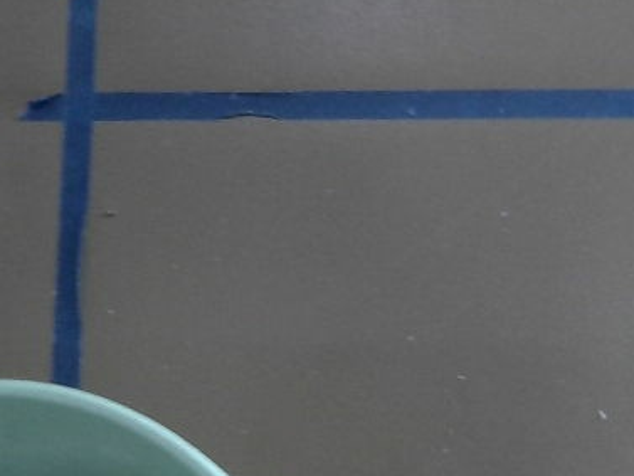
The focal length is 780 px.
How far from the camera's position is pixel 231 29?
27.3 centimetres

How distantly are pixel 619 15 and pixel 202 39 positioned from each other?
143mm

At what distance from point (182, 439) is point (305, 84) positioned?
0.13m

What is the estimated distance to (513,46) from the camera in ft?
0.91

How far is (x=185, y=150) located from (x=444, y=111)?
8.9cm

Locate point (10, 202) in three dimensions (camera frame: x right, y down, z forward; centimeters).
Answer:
(-10.4, -1.2, 26.1)

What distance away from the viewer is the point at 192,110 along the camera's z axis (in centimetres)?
26.9

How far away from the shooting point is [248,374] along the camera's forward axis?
0.26 m

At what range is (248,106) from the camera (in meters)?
0.27

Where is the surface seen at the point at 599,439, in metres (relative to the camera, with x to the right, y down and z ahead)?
(0.092, 0.066, 0.256)

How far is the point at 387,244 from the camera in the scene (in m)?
0.26

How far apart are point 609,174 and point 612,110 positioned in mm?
22

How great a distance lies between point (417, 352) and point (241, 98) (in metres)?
0.10

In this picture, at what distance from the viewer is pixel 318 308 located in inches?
10.22

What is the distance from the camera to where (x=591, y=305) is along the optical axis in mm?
263

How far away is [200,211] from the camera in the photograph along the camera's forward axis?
0.864ft

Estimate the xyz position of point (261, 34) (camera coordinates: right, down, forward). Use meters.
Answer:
(-0.019, -0.070, 0.273)

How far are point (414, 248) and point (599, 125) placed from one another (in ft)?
0.25

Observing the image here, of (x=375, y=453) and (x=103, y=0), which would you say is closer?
(x=375, y=453)
